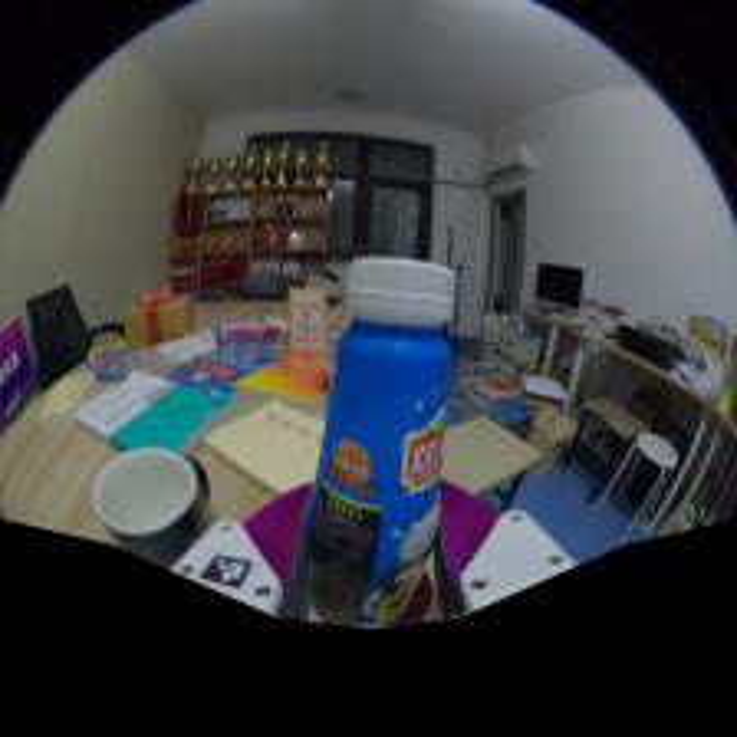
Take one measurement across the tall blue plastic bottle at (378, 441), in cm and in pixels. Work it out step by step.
Actual size ≈ 3.9 cm
Edges: (324, 432), (441, 452)
Size in the image = √((441 - 324)² + (452 - 432)²) = 119 px
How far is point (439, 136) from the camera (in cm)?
273.1
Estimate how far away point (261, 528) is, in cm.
9.0
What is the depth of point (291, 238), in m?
2.803
